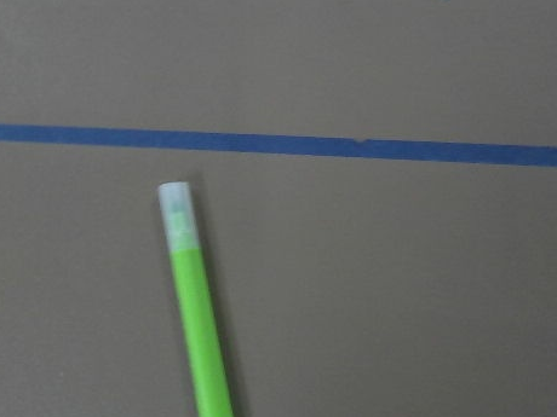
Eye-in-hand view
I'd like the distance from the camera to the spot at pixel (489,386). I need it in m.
about 0.274 m
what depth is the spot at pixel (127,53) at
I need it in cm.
about 31.7 cm
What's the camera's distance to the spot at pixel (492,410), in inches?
about 10.7 in
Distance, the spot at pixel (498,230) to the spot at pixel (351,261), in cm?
about 7.4 cm
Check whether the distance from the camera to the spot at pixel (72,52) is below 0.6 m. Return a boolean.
true
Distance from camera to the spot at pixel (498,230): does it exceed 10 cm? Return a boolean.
true
